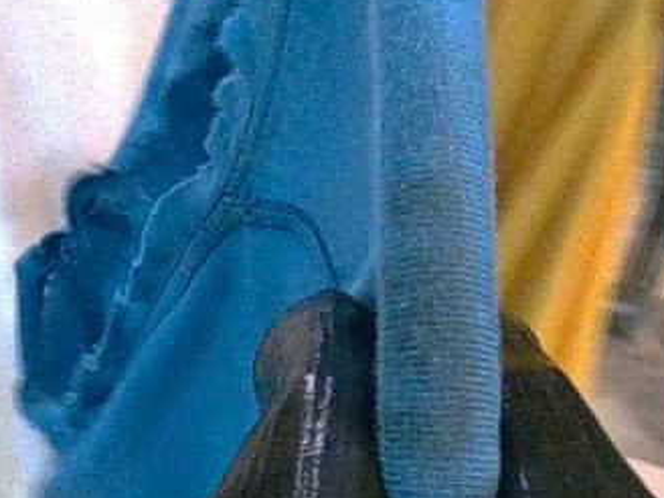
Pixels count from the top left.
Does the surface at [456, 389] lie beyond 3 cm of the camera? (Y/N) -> Y
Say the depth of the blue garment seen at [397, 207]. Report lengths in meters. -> 0.072 m
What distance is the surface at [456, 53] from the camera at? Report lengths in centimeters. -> 7.6 cm
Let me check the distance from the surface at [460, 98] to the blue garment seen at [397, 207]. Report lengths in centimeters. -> 1.2 cm
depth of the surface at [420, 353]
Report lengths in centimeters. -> 6.7 cm
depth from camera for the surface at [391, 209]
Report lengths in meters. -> 0.072 m
